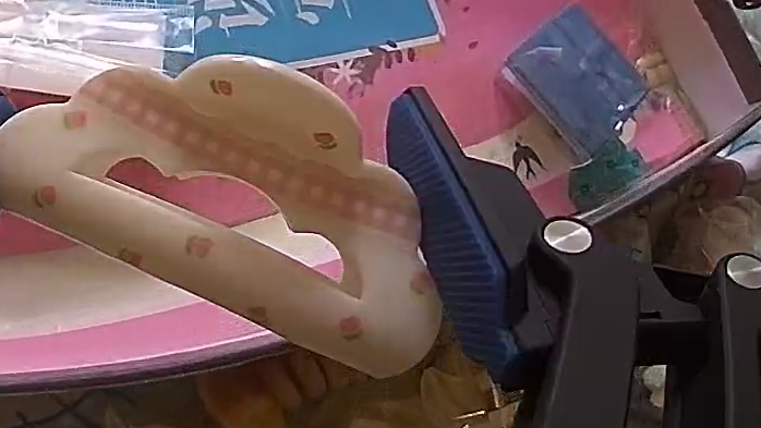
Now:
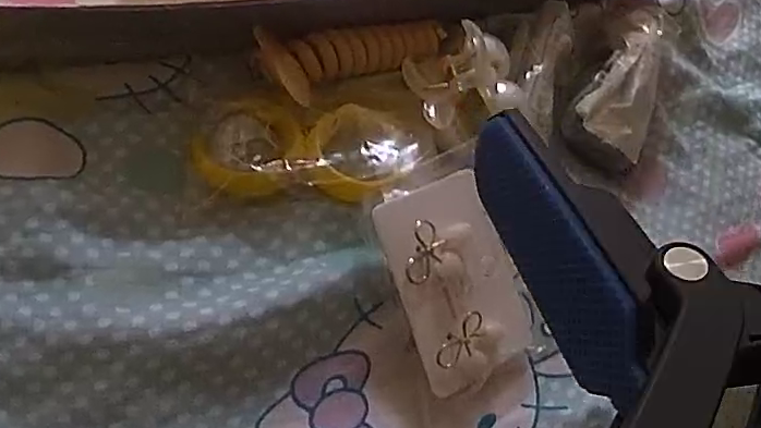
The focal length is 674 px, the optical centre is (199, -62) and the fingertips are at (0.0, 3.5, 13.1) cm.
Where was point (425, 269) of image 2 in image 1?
out of view
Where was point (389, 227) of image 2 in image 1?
out of view
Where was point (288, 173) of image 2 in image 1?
out of view
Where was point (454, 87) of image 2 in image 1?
[494, 416]
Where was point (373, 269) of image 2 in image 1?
out of view
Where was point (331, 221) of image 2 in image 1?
out of view
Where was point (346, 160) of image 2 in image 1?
out of view
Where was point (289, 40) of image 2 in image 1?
[252, 368]
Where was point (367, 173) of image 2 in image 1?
out of view
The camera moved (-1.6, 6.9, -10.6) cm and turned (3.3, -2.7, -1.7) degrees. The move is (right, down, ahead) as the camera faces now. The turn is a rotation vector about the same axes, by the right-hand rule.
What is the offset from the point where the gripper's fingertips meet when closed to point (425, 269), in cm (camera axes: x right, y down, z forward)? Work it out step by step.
Same point in image 1: out of view, so can't triangulate
Estimated depth ~ 16.8 cm
Right of the camera ~ 6.5 cm
Down from the camera ~ 9.5 cm
Offset = (right, down, depth) - fingertips = (6.5, 9.5, 16.8) - (0.0, 3.5, 13.1) = (6.5, 6.0, 3.7) cm
Between the fingers? no
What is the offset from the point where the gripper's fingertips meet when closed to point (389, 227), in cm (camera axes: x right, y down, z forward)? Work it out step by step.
Same point in image 1: out of view, so can't triangulate
Estimated depth ~ 17.5 cm
Right of the camera ~ 5.5 cm
Down from the camera ~ 8.3 cm
Offset = (right, down, depth) - fingertips = (5.5, 8.3, 17.5) - (0.0, 3.5, 13.1) = (5.5, 4.8, 4.4) cm
Between the fingers? no
